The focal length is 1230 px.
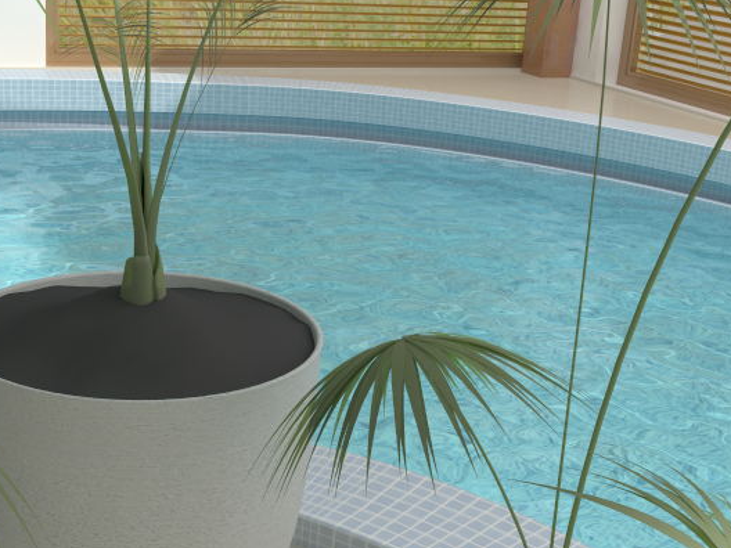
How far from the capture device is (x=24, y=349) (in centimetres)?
207

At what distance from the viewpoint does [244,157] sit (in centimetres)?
769

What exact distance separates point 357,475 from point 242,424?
3.29ft

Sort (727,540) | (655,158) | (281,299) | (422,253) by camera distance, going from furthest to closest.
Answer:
1. (655,158)
2. (422,253)
3. (281,299)
4. (727,540)

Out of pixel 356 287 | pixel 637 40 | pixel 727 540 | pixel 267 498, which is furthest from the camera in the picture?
pixel 637 40

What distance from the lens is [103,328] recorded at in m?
2.08

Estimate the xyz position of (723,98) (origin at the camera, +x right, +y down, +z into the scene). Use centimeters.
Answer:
(264, -129, 908)

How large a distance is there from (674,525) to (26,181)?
4.36 metres

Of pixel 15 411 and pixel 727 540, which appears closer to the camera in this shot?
pixel 727 540

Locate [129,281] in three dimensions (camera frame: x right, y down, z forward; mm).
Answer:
(-412, 13, 2143)

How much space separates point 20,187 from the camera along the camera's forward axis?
658 cm

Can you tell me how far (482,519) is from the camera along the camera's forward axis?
2.79 m

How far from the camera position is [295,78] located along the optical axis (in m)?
9.20

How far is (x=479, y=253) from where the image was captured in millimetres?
6039

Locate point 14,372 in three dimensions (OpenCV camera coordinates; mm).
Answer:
(-580, 164, 2023)

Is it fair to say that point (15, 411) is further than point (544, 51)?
No

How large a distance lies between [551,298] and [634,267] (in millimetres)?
752

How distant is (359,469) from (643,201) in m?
4.79

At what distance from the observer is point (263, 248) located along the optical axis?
5.85 m

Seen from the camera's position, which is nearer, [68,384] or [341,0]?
[68,384]

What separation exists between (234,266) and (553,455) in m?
2.11

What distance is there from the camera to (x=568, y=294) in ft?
18.2

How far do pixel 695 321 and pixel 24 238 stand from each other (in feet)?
10.0
